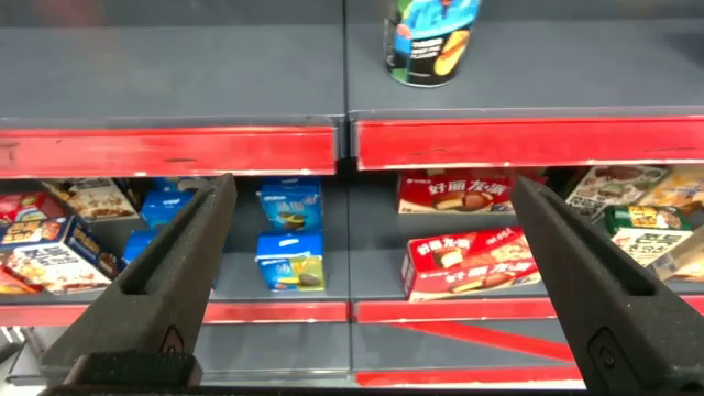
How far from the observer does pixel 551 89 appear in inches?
12.68

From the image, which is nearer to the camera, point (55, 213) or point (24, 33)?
point (24, 33)

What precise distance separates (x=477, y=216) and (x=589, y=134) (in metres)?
0.377

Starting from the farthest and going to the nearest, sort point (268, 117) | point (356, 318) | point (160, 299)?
1. point (356, 318)
2. point (268, 117)
3. point (160, 299)

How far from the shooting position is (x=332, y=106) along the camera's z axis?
30.9 cm

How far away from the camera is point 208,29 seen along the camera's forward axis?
370 mm

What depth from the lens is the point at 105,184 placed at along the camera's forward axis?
1.974ft

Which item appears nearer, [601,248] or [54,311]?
[601,248]

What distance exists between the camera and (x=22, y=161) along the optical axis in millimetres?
301

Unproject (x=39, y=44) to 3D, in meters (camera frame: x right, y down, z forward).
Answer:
(-0.299, -0.147, 0.348)

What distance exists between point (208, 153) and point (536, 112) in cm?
28.3

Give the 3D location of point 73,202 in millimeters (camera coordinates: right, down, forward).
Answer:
(-484, 12, 632)

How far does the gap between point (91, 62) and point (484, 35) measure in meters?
0.384

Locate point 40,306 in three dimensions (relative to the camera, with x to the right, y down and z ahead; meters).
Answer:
(-0.518, 0.185, 0.604)

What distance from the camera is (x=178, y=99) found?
1.012 feet

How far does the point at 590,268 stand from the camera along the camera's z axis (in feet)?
0.272

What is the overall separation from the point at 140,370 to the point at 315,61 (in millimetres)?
327

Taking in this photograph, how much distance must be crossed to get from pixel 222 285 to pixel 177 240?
0.542 metres

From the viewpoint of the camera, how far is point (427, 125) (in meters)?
0.309

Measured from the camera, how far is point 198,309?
0.093 meters

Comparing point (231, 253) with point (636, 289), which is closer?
point (636, 289)

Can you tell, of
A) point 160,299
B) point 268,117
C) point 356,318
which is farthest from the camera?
point 356,318

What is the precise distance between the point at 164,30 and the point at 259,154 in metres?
0.181
